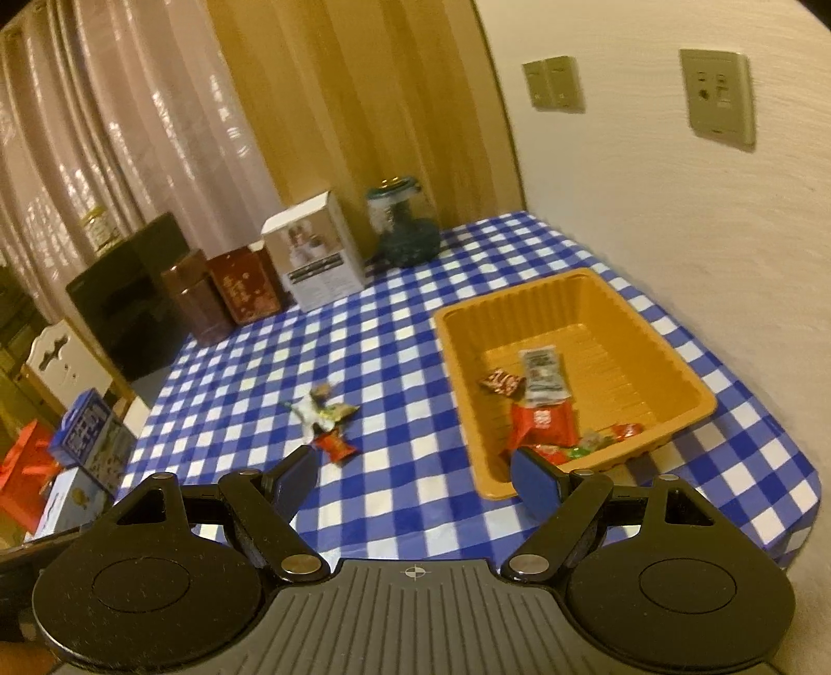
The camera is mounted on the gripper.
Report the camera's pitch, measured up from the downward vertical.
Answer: About 56 degrees.
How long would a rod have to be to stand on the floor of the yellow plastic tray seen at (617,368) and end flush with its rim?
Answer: About 6.3 centimeters.
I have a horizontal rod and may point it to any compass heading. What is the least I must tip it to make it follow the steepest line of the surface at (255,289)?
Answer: About 90 degrees.
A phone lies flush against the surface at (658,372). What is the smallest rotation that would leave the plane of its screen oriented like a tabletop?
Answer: About 78 degrees.
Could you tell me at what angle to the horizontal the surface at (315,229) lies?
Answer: About 90 degrees.
